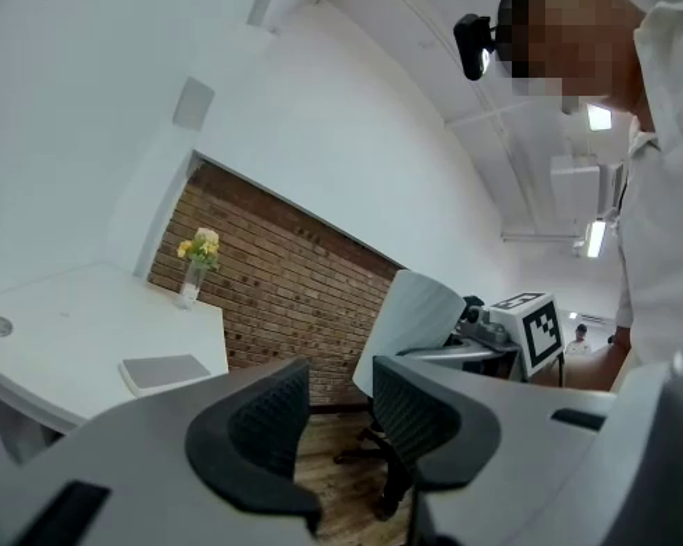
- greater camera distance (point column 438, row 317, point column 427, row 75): Point column 427, row 75
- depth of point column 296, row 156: 4 feet
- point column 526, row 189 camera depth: 7 feet
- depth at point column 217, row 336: 2 feet
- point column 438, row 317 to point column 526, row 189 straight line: 11 feet
